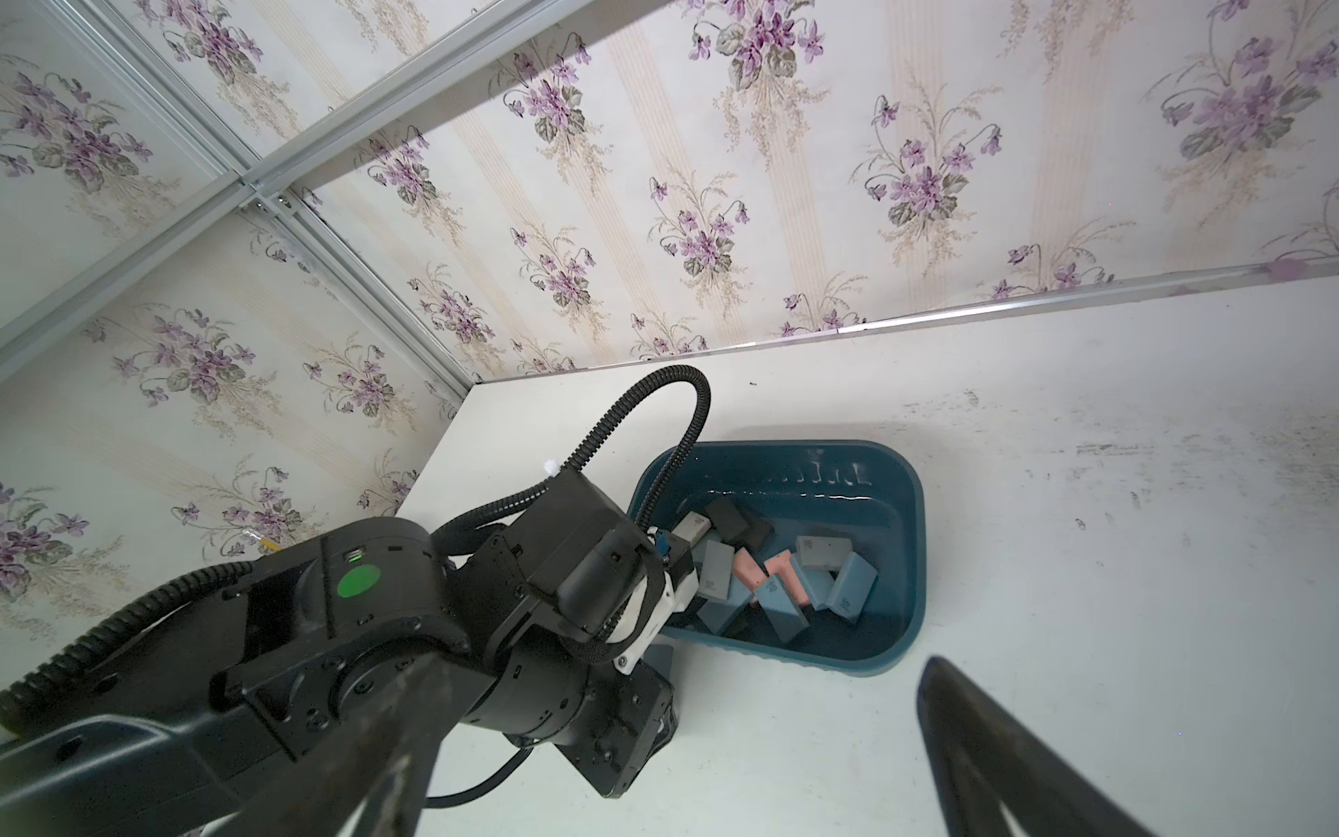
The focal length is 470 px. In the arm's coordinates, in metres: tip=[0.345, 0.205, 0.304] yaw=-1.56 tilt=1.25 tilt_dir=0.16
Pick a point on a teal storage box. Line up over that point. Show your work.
Teal storage box: pixel (897, 499)
Spot straight below the gripper: (870, 824)
Error right in the picture ≈ 0.074 m
Error up in the picture ≈ 0.187 m
Picture right, in the arm's axes = (cos(yaw), sin(yaw)) = (cos(-1.56), sin(-1.56)) = (0.011, -1.000)
Picture up, in the arm's axes = (-sin(yaw), cos(yaw)) = (1.000, 0.011)
Move = error right × picture right + error up × picture up = 0.074 × (0.011, -1.000) + 0.187 × (1.000, 0.011) = (0.188, -0.072) m
Target = tip + move = (0.345, 0.205) + (0.188, -0.072) = (0.533, 0.133) m
Length of the move = √(0.188² + (-0.072)²) = 0.201 m
Lined up to begin with (within 0.02 m)? 0.201 ≥ 0.02, so no
